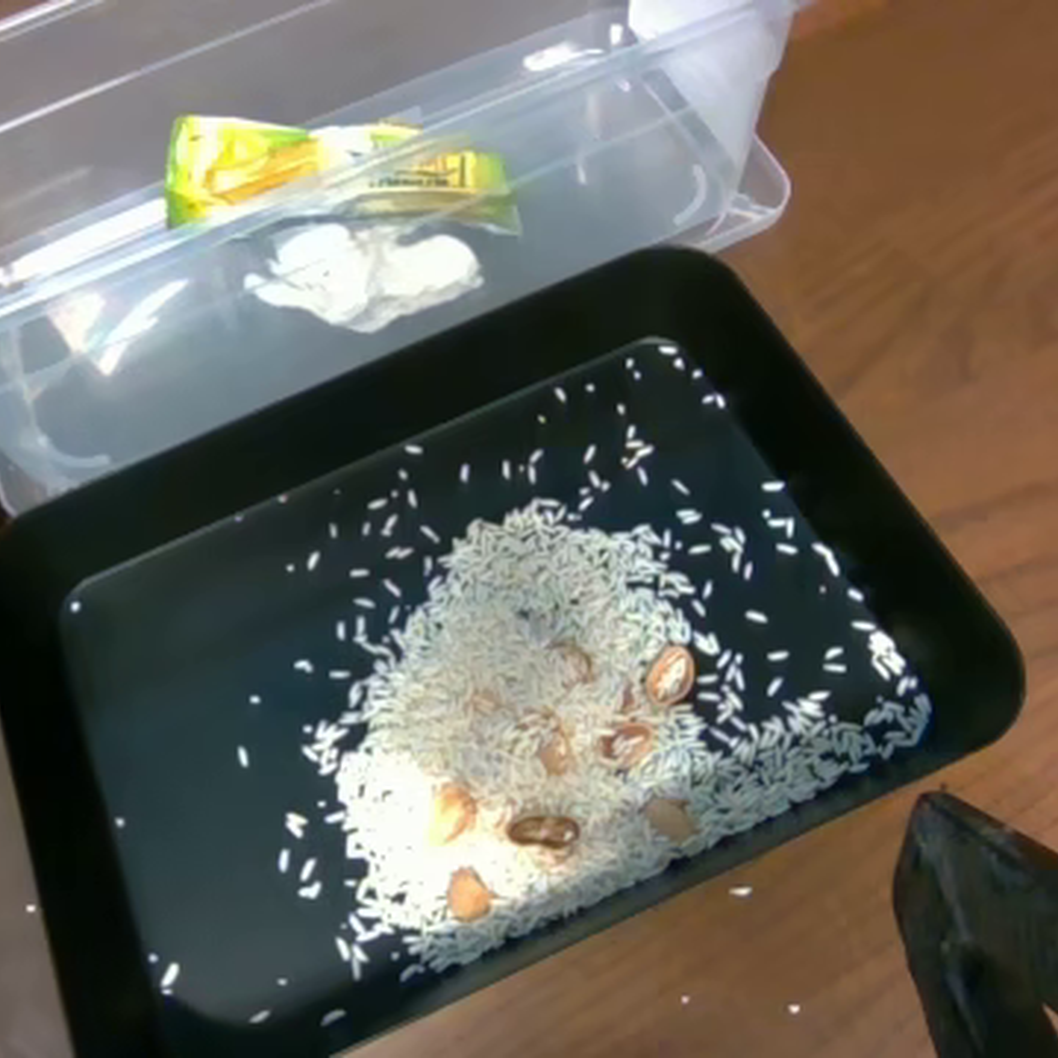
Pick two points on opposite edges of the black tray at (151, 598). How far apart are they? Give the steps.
Physical size ≈ 27.2 cm
Edges: (29, 848), (887, 476)
Size in the image = √((887 - 29)² + (848 - 476)²) = 935 px
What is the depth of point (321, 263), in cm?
33.5
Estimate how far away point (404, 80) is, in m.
0.407
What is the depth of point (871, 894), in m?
0.263
